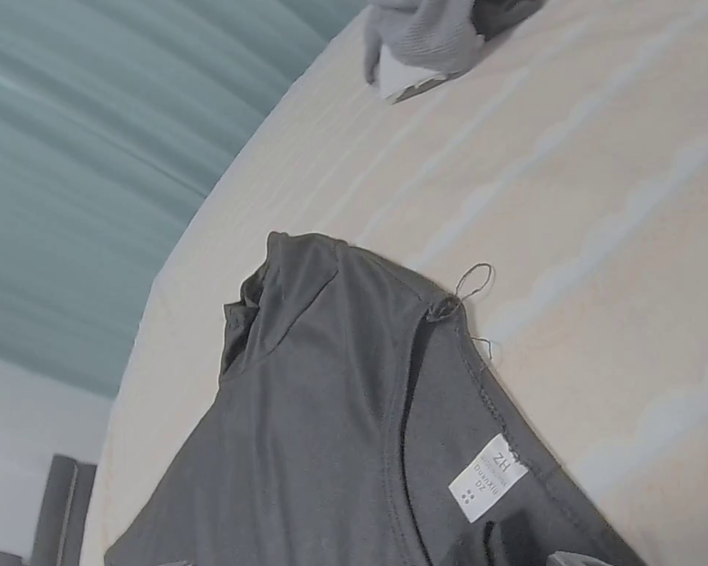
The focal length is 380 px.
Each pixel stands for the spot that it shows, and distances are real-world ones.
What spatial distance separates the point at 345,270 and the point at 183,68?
1.467 m

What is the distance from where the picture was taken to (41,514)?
1442mm

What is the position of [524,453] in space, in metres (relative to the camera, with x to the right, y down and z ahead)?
(0.065, 0.061, 0.125)

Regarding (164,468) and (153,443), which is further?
(153,443)

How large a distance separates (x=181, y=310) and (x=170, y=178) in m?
1.054

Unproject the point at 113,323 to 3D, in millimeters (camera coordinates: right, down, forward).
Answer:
(-1376, 176, 1977)

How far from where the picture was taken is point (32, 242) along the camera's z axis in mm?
1578

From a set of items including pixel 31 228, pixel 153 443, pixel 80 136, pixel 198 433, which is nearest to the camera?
pixel 198 433

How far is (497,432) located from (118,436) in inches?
36.17

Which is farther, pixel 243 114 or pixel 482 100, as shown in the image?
pixel 243 114

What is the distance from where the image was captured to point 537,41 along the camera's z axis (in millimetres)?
272

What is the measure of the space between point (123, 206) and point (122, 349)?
0.969 m

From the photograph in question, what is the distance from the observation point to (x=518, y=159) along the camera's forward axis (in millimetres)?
218

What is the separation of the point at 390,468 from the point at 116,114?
172.1 cm

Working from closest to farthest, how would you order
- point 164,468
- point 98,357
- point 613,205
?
point 613,205, point 164,468, point 98,357

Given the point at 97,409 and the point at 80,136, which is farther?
the point at 97,409

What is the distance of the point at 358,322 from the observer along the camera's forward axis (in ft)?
0.789

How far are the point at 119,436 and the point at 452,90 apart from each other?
0.908 metres

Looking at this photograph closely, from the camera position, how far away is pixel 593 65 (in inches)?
8.35

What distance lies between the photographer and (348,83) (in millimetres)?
625

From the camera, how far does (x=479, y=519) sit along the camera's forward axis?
4.83 inches

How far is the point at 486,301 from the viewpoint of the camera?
18.3 cm

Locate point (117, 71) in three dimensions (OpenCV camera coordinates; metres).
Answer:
(-0.875, -0.839, 1.273)
